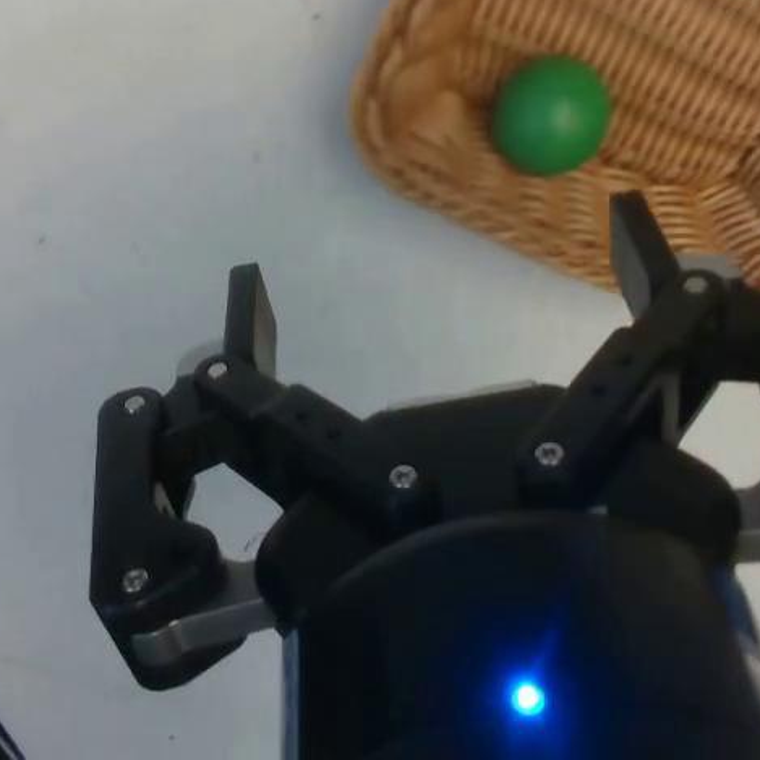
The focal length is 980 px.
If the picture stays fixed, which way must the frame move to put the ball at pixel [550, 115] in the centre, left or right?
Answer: right
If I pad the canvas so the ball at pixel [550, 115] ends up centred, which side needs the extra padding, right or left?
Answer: right
